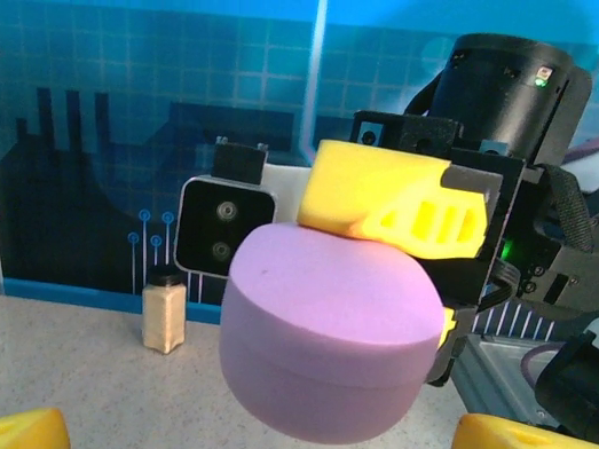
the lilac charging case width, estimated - 4 cm
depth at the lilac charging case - 7 cm
